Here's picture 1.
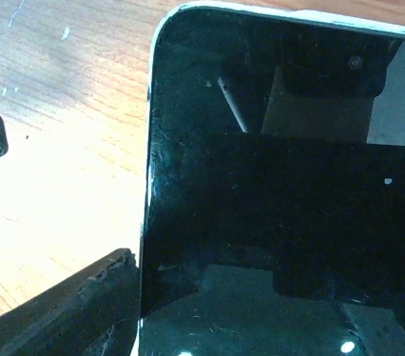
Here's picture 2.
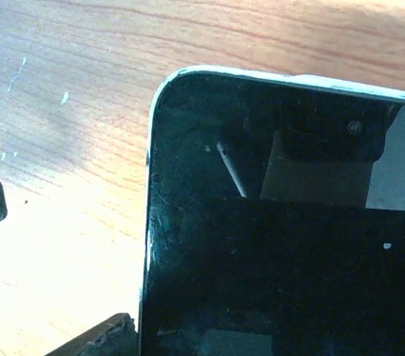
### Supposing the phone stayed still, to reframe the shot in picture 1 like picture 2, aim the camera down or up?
up

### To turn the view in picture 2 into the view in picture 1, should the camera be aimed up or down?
down

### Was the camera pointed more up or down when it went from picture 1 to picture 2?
up

